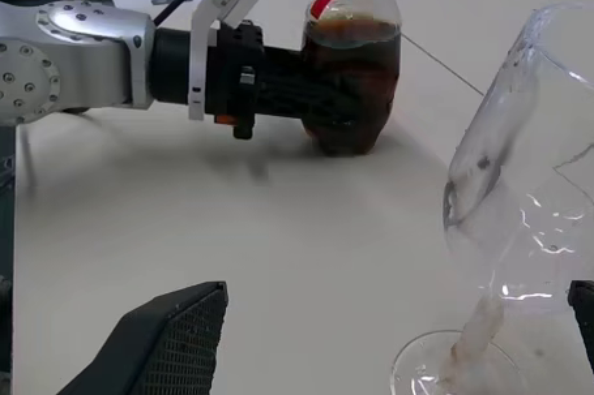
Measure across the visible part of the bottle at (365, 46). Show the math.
True size ≈ 6.4 cm
Edge pixels: (303, 46), (400, 46)
Size in the image = 400 − 303 = 97 px
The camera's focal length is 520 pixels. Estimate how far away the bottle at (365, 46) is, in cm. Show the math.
Distance from the camera = focal length × true size ÷ size in the image = 520 × 6.4 ÷ 97 = 34.3 cm
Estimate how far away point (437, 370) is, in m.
0.25
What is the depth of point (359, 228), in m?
0.33
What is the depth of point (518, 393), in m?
0.25
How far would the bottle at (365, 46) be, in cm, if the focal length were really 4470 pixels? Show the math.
Distance from the camera = focal length × true size ÷ size in the image = 4470 × 6.4 ÷ 97 = 294.9 cm
